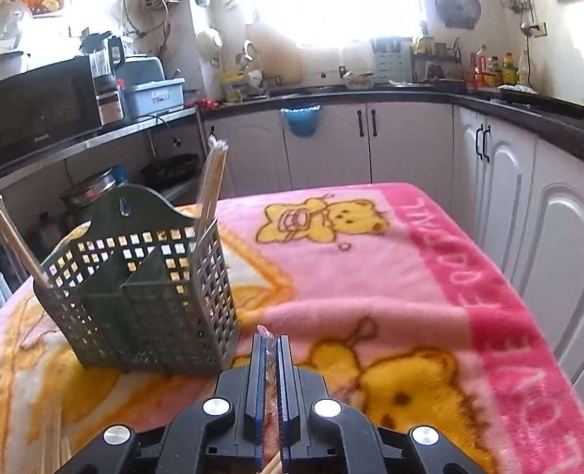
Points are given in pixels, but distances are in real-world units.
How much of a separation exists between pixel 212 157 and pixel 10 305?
0.50 metres

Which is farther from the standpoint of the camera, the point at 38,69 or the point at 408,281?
the point at 38,69

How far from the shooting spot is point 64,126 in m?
0.72

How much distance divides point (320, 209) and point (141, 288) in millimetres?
394

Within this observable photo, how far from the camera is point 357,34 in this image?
66.07 inches

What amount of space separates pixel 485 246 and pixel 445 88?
924 mm

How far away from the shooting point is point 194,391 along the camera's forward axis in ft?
0.78

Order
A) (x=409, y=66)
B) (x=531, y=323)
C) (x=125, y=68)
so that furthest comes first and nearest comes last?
(x=409, y=66)
(x=125, y=68)
(x=531, y=323)

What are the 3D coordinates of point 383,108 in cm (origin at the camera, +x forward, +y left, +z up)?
(132.9, -42.1, 59.2)

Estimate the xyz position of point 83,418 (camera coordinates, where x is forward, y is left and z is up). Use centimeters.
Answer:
(20.7, 18.8, -16.1)

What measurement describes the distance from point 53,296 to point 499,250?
3.391ft

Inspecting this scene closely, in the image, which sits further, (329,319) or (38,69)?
(38,69)

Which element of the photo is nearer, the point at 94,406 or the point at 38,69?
the point at 94,406

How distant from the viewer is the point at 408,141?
136.5 centimetres

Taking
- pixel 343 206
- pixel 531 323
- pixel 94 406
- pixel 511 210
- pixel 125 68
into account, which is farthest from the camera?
pixel 125 68

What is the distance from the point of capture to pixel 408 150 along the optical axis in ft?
4.55

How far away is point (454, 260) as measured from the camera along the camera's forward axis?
14.38 inches

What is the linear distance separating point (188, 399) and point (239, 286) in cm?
16.5

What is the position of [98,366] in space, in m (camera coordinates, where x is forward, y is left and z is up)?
(0.266, 0.202, -0.133)

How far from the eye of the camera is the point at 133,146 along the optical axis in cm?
155.7

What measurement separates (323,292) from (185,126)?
59.60 inches

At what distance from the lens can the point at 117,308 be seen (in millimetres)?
221

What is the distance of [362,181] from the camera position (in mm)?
1521
